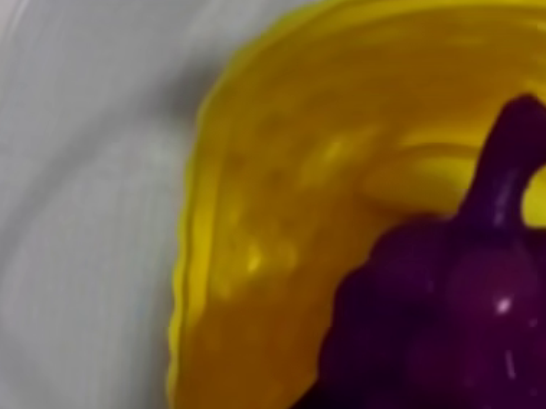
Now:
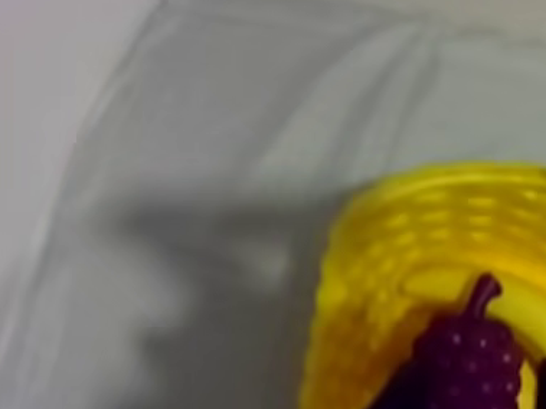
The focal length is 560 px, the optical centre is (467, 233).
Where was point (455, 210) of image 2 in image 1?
[421, 59]
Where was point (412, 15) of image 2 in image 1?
out of view
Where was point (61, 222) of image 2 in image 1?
out of view
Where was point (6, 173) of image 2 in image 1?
out of view
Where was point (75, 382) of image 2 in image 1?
[15, 333]
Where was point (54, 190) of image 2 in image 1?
out of view
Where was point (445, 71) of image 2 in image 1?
out of view
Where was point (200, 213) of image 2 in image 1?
[122, 106]
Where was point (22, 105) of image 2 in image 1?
out of view
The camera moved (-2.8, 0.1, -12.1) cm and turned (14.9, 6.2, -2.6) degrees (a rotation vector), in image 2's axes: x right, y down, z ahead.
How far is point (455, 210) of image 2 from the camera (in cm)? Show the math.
Match in image 1: (421, 59)
Lens distortion: too large to triangulate
Depth by eye: about 31.3 cm
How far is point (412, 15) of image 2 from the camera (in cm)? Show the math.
Match in image 1: out of view, so can't triangulate
Depth by eye: about 44.1 cm
